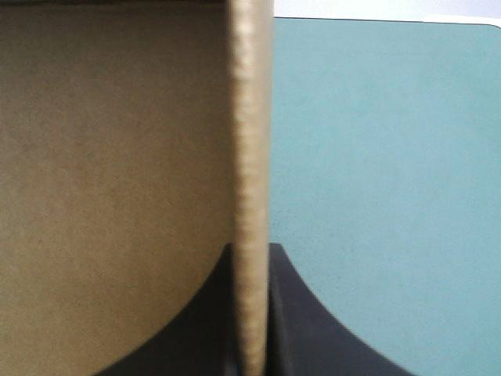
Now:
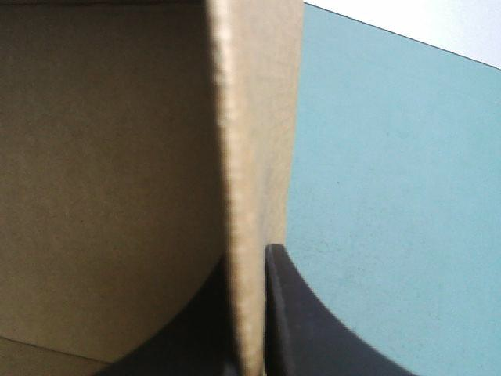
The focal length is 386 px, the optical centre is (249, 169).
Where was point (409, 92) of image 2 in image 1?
[290, 64]
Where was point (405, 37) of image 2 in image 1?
[280, 17]
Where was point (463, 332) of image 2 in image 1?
[364, 257]
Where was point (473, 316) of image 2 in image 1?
[372, 241]
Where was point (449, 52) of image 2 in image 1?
[324, 18]
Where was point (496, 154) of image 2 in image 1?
[378, 96]
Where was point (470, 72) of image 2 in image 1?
[345, 30]
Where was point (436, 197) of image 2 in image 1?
[325, 147]
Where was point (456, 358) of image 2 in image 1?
[360, 280]
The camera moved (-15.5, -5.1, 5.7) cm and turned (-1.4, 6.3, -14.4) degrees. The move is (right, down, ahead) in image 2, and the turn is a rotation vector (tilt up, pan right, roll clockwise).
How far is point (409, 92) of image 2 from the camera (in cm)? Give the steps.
Same point in image 1: (290, 64)
Lens distortion: small
Without the rotation = (290, 64) rotated by (1.4, -6.3, 14.4) degrees = (274, 63)
Parallax in x = 274 - 409 = -135 px
Pixels from centre = 274 - 249 = 25 px
Depth = (focal length * move right - pixels from centre * move ahead) / parallax = (386 * (-15.5) - 25 * 5.7) / (-135) = (-5983 - 142.5) / (-135) = -6125.5 / (-135) = 45.4 cm
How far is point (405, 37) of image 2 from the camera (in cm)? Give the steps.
Same point in image 1: (280, 17)
Lens distortion: small
Without the rotation = (280, 17) rotated by (1.4, -6.3, 14.4) degrees = (276, 15)
Parallax in x = 276 - 405 = -129 px
Pixels from centre = 276 - 249 = 27 px
Depth = (focal length * move right - pixels from centre * move ahead) / parallax = (386 * (-15.5) - 27 * 5.7) / (-129) = (-5983 - 153.9) / (-129) = -6136.9 / (-129) = 47.6 cm
